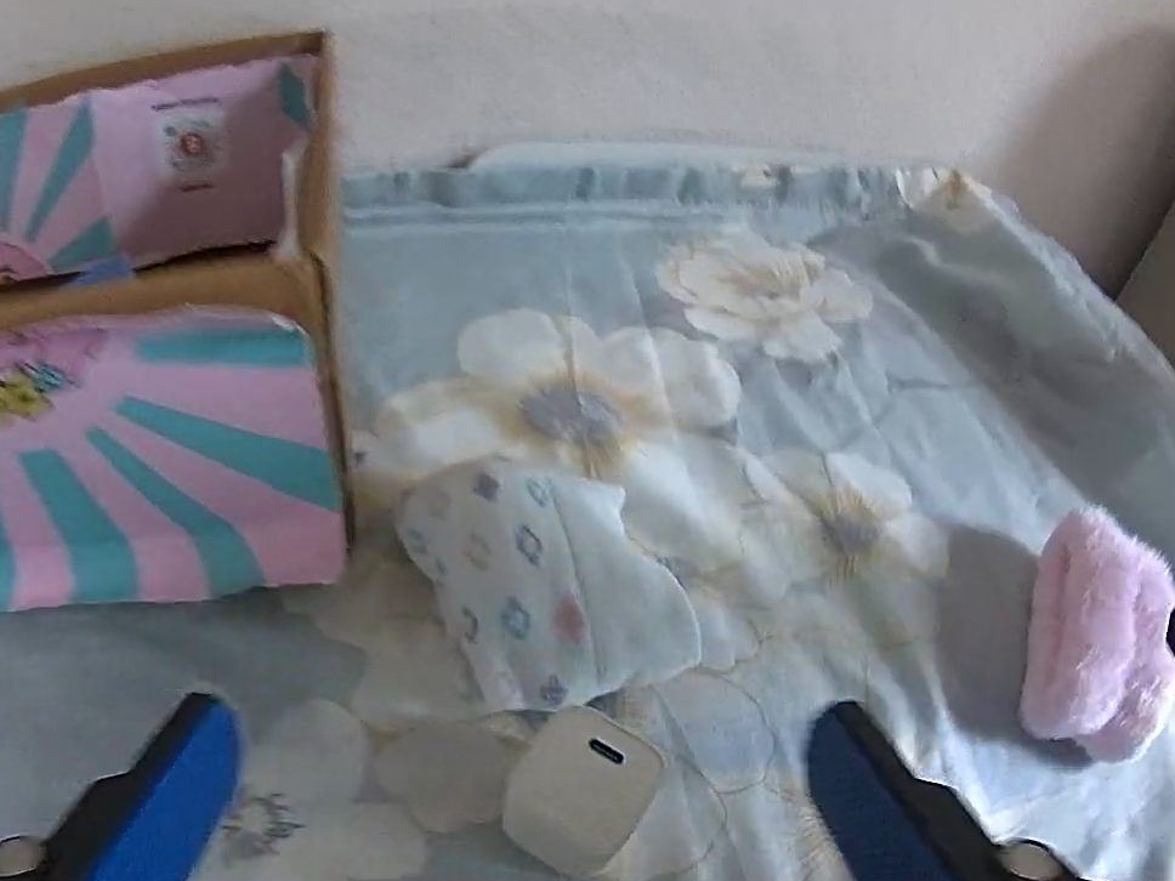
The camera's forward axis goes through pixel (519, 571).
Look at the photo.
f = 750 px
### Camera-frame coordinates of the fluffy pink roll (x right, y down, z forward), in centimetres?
(17.7, 3.8, 17.7)

